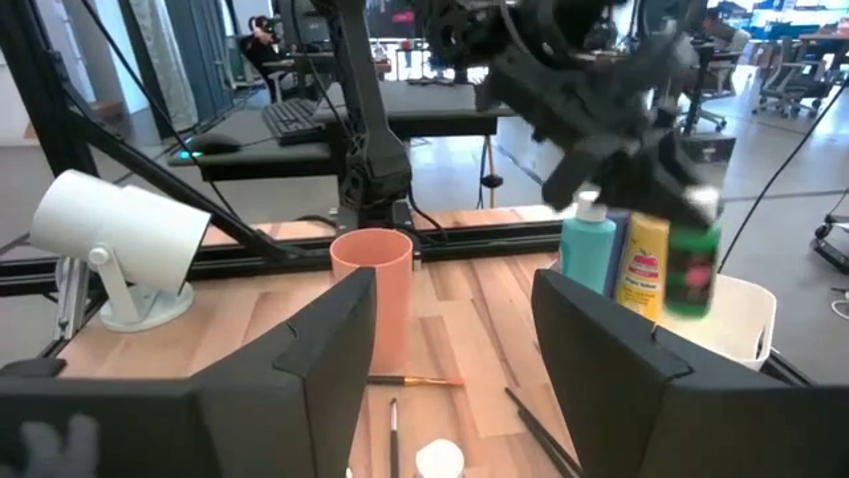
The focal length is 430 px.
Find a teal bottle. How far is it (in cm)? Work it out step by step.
Location: (589, 252)
Edge pixels: (562, 236), (613, 245)
Span in the image = sqrt((613 - 562)^2 + (245 - 236)^2) = 52 px
True span: about 4.8 cm
Depth = focal length * true span / span in the image = 430 * 4.8 / 52 = 39.7 cm
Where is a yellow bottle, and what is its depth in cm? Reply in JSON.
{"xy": [645, 266], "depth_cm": 42.6}
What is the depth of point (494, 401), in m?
0.40
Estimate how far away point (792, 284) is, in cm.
210.3
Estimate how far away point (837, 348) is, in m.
1.69
